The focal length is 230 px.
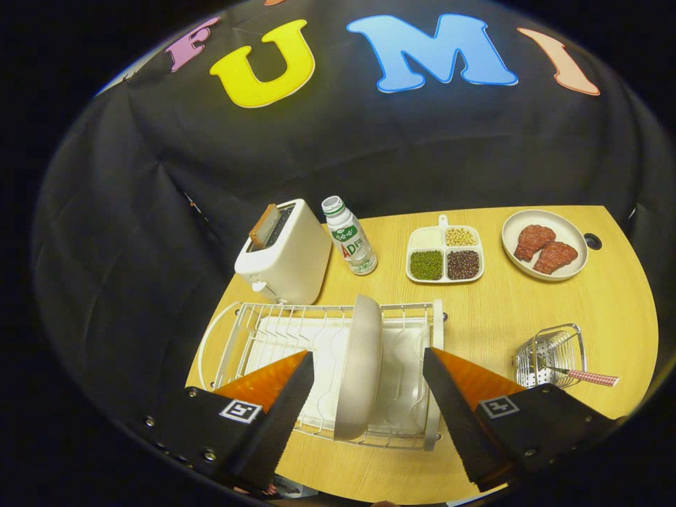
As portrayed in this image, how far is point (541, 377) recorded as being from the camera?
179 mm

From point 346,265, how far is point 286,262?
17.1 centimetres

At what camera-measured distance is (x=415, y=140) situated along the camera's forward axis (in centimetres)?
47.6

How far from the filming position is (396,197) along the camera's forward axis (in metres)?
0.619

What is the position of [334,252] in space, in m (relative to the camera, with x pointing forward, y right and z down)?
(0.583, -0.010, -0.003)

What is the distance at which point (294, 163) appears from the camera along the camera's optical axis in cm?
60.4

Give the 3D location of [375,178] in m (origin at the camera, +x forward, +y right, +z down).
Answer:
(0.590, 0.096, -0.234)

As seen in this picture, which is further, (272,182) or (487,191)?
(272,182)

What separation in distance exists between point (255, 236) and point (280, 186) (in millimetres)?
314

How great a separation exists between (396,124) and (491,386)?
578 millimetres

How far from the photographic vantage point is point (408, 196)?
0.606 m

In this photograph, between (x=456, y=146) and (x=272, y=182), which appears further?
(x=272, y=182)

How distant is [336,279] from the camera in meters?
0.515

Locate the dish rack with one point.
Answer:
(407,314)

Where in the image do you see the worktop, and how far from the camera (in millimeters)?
[498,317], 302 millimeters

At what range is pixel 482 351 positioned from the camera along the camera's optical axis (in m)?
0.277

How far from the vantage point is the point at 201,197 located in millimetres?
772

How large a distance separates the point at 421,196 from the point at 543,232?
0.347m

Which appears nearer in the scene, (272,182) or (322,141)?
(322,141)
